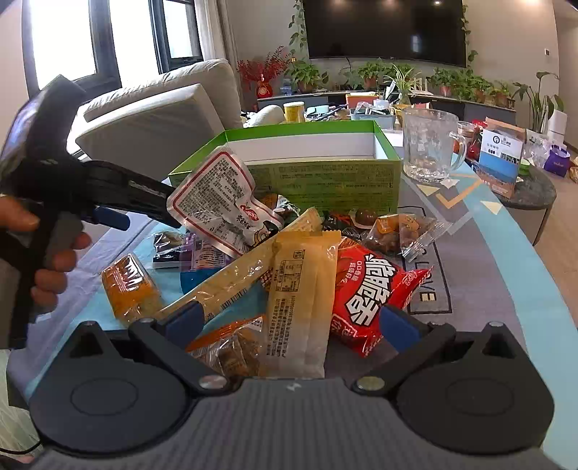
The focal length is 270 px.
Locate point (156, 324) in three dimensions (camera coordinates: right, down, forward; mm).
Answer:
(-51, 31, 88)

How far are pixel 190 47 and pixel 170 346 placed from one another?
8.728ft

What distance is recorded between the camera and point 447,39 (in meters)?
1.683

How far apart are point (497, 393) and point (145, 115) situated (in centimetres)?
82.4

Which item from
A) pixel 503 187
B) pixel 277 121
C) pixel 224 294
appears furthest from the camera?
pixel 277 121

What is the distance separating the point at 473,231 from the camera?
0.826 ft

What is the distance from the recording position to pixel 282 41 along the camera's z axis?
205.3 centimetres

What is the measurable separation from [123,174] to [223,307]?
126 mm

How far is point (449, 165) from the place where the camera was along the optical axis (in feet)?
1.089

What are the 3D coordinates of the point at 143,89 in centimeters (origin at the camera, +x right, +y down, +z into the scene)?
(-45.8, -46.5, 63.3)

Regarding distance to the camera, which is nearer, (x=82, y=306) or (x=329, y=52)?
(x=82, y=306)

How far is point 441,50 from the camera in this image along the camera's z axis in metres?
1.771

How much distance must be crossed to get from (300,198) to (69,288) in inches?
12.26

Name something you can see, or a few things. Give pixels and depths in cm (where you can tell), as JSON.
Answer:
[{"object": "white red-edged packet", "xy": [217, 192], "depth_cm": 20.3}, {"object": "red bag", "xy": [369, 289], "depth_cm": 17.7}, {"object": "glass mug", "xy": [430, 145]}, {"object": "pale yellow packet", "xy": [300, 289], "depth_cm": 17.8}]

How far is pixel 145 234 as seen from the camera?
1.058 feet

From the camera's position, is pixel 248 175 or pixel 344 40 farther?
pixel 344 40

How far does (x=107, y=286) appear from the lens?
0.637 feet

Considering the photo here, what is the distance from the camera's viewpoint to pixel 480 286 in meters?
0.190
